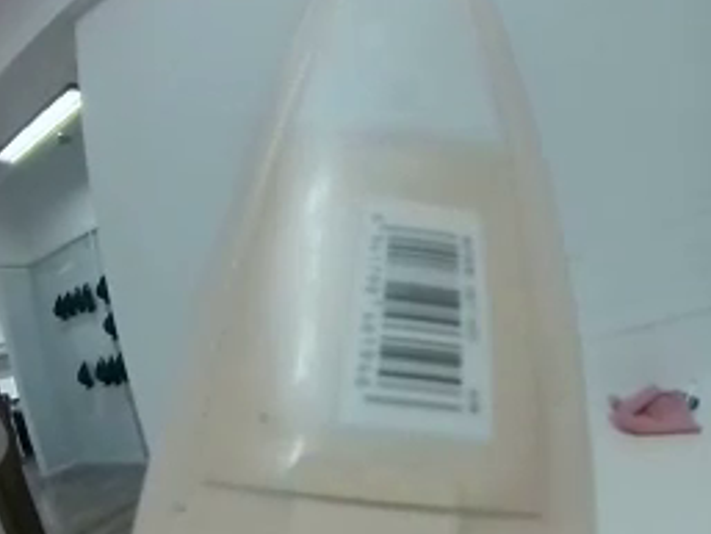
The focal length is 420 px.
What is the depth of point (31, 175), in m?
3.67
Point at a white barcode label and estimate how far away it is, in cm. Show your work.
Location: (421, 347)
Edges: (352, 314), (484, 324)
Size in pixels = √((484 - 352)² + (324 - 314)²) = 132 px
True size ≈ 2.6 cm
Distance from the camera = focal length · true size / size in pixels = 420 · 2.6 / 132 = 8.3 cm
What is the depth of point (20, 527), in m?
1.66
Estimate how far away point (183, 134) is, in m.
0.94
